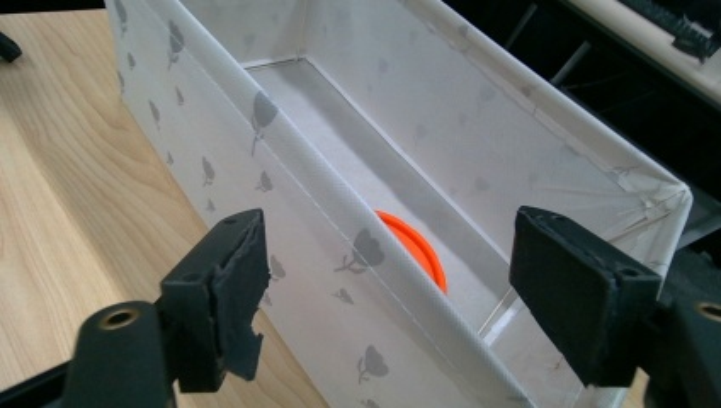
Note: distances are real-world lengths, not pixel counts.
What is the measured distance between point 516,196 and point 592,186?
78 mm

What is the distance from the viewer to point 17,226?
0.987 ft

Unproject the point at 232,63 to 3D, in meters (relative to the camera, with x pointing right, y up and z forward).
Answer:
(-0.072, 0.079, 0.207)

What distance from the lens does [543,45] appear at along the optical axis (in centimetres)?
181.8

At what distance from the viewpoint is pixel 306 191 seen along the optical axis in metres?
0.194

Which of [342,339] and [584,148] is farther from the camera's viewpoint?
[584,148]

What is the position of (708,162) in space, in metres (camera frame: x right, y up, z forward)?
(1.323, 0.157, 1.396)

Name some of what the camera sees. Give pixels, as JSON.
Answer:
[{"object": "orange disc", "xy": [414, 247]}]

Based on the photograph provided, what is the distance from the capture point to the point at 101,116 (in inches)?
15.38

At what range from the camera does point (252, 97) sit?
0.203 metres

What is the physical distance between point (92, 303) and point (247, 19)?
14.10 inches

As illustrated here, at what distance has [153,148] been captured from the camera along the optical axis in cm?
38.5

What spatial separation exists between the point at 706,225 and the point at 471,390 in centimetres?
162.9

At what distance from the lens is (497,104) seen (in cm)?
39.2

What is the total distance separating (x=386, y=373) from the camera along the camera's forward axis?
20.8 cm

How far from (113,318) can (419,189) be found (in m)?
0.430

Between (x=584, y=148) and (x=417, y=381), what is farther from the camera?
(x=584, y=148)

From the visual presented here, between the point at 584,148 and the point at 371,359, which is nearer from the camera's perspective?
the point at 371,359
